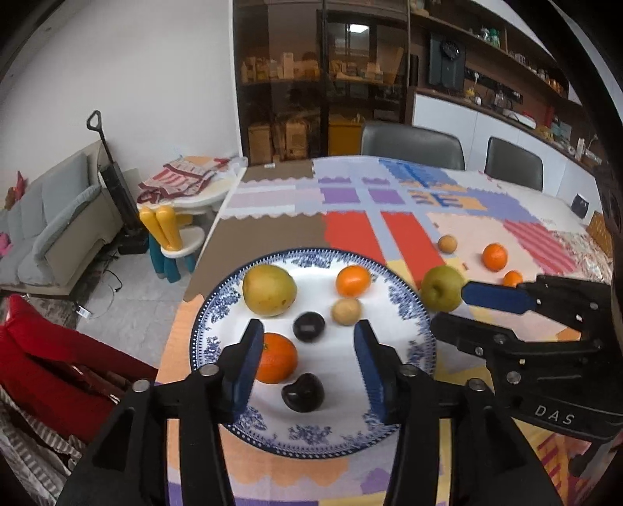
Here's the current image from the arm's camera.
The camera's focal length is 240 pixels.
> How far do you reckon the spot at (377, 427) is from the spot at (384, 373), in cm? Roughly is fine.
~10cm.
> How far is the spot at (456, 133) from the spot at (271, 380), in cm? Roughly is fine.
~131cm.
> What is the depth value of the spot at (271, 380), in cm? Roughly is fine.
~16cm.
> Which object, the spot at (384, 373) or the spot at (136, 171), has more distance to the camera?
The spot at (136, 171).
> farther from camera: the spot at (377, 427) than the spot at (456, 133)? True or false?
False.
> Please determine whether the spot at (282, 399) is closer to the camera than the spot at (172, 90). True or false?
True.
